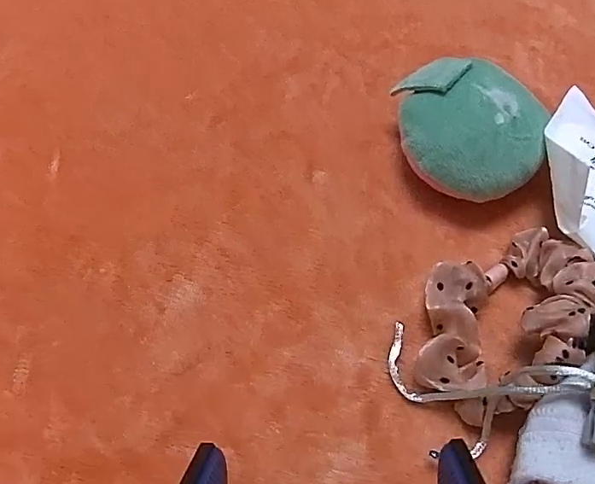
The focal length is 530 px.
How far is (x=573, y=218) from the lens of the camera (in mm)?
178

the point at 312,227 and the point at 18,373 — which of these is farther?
the point at 312,227

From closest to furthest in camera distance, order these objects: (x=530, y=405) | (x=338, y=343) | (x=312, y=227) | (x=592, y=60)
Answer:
(x=530, y=405), (x=338, y=343), (x=312, y=227), (x=592, y=60)

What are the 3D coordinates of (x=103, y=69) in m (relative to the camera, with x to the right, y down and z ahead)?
(-0.094, -0.086, 0.236)

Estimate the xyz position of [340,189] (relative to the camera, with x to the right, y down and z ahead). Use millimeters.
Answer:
(16, -20, 205)

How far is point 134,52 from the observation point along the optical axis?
0.242 meters

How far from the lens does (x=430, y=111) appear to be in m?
0.189

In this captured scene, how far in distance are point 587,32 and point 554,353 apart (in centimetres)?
23.4

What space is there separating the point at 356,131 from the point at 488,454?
13.9 cm

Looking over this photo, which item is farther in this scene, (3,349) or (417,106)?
(417,106)

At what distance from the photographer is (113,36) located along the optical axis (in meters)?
0.249

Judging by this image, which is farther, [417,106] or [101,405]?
[417,106]

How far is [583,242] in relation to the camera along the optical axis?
0.574 feet

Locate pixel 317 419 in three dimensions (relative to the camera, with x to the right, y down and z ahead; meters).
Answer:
(0.006, 0.056, 0.160)

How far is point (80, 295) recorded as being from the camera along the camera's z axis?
17.8 centimetres

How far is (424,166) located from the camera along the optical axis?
190 millimetres

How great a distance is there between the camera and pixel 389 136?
221 millimetres

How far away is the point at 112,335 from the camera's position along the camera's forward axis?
0.171 metres

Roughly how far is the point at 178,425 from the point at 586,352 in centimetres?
13.5

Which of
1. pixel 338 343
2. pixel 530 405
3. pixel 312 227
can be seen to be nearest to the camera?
pixel 530 405

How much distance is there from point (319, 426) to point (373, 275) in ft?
0.190

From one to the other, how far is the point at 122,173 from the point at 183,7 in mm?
115

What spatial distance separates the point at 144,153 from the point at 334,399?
0.125 m
